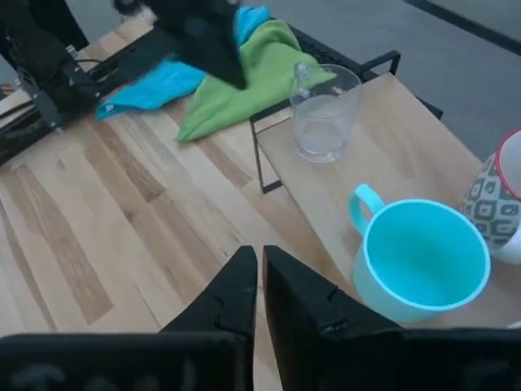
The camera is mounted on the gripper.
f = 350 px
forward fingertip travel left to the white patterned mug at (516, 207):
14.4 cm
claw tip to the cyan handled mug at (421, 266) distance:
26.6 cm
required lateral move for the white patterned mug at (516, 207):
right
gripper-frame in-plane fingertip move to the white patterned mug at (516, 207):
right: 20.5 cm, down: 4.2 cm
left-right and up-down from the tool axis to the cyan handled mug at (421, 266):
right: 16.5 cm, down: 11.1 cm
